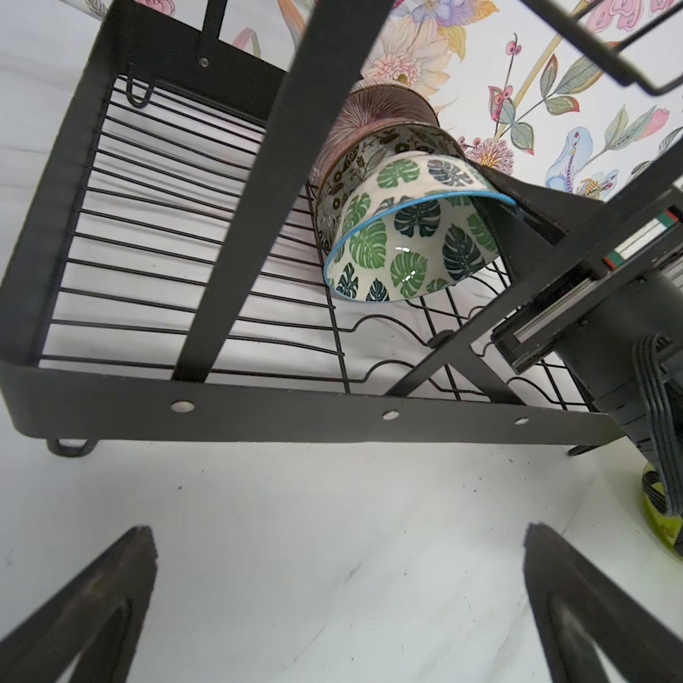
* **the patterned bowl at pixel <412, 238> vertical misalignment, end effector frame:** Up: 20 millimetres
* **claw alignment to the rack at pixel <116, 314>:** Left: 121 millimetres, up: 2 millimetres
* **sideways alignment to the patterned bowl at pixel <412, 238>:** Right: 55 millimetres
